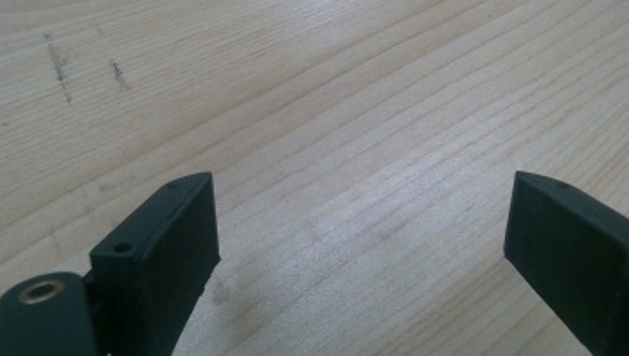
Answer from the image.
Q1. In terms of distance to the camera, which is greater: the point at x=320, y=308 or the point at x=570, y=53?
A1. point at x=570, y=53

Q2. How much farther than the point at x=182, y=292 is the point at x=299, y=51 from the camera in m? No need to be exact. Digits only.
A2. 0.09

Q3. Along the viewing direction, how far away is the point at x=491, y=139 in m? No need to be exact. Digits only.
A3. 0.15

